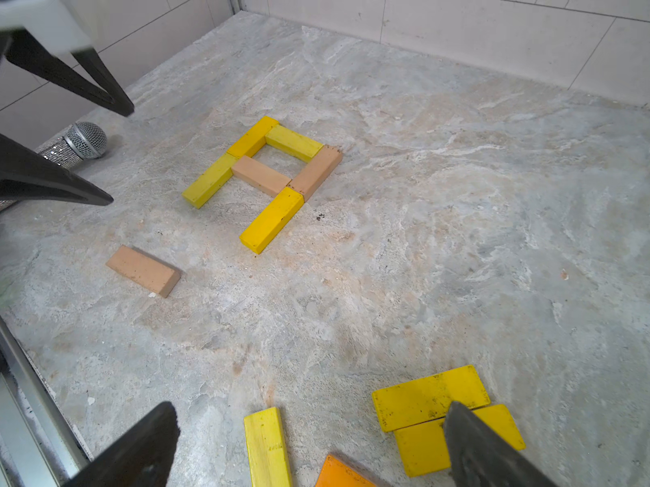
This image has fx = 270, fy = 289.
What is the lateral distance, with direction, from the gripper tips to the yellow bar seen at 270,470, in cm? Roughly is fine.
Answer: left 3 cm
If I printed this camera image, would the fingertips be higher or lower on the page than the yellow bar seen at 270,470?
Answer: higher
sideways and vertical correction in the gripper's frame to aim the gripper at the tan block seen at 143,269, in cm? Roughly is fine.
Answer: left 19 cm, down 7 cm
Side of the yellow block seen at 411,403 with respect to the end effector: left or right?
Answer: right
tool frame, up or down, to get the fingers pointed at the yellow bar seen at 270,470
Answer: down
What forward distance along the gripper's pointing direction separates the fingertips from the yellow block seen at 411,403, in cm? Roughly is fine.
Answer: 9 cm
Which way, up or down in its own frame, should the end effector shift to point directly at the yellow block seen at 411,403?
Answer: down
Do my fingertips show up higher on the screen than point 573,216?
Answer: no
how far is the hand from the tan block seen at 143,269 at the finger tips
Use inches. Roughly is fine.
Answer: 12 in
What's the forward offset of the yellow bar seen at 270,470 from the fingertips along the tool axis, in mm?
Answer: 63 mm
